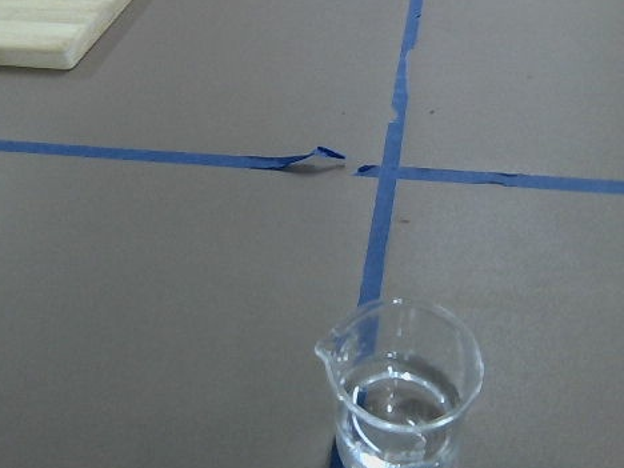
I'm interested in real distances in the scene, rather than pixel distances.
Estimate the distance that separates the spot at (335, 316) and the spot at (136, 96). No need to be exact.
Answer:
228 millimetres
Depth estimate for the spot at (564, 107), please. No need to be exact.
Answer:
379 millimetres
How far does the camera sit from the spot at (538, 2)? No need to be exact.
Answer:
466 millimetres
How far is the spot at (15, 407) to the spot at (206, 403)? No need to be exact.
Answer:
83 millimetres
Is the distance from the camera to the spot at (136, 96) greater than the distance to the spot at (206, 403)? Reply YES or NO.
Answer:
YES
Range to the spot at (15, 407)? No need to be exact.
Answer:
264 millimetres
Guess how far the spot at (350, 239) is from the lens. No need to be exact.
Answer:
316 millimetres
